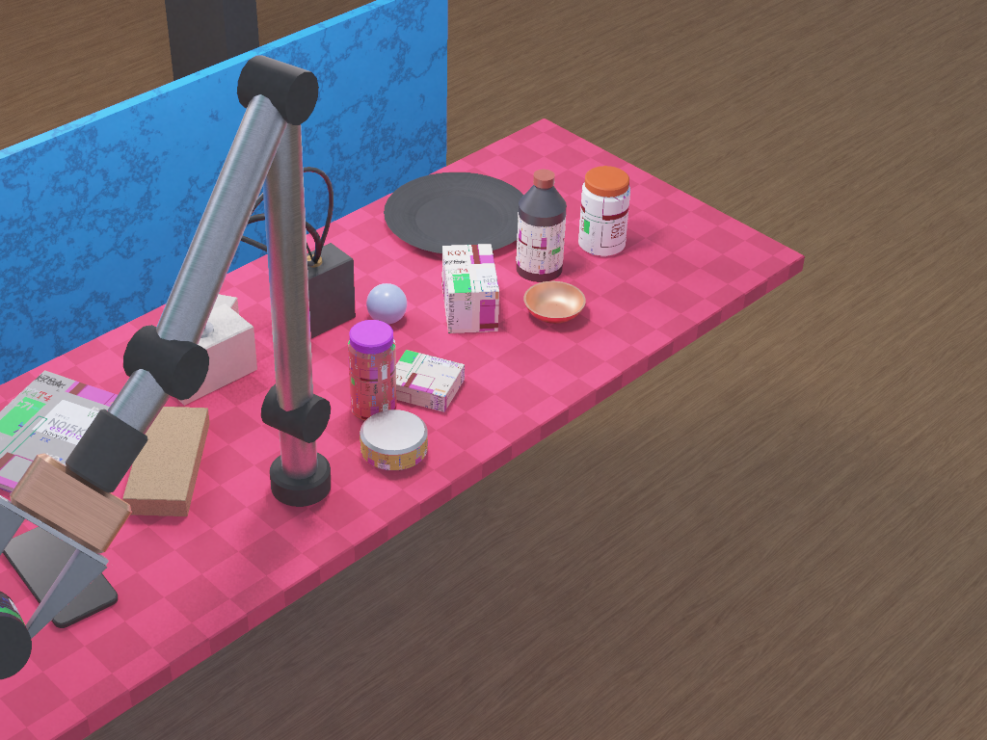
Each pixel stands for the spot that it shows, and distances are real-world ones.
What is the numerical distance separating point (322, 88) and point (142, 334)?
45.85 inches

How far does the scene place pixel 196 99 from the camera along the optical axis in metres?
2.44

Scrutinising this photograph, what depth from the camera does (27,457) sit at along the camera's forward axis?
1.98 m

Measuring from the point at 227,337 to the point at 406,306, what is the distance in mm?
268

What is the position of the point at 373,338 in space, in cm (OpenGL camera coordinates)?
(-15.0, 3.9, -199.3)

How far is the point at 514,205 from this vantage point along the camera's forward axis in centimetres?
244.7

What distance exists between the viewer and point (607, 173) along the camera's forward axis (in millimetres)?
2321

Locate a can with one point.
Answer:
[393,440]

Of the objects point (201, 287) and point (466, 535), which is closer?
point (201, 287)

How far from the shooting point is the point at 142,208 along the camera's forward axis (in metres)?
2.47

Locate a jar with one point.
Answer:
[371,368]

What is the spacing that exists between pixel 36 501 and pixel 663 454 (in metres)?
2.04

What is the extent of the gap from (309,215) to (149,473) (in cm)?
90.8

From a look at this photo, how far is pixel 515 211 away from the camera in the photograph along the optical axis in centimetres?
243.5

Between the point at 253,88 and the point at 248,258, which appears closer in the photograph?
the point at 253,88

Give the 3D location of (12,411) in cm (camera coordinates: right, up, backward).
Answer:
(-61.8, -5.4, -204.7)

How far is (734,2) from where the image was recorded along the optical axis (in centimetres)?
505.3

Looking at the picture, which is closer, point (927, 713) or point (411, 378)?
point (411, 378)

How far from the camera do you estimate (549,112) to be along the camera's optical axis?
176.80 inches
